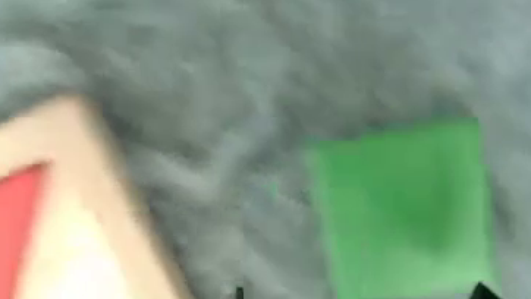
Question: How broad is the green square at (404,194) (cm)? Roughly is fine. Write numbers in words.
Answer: Three centimetres

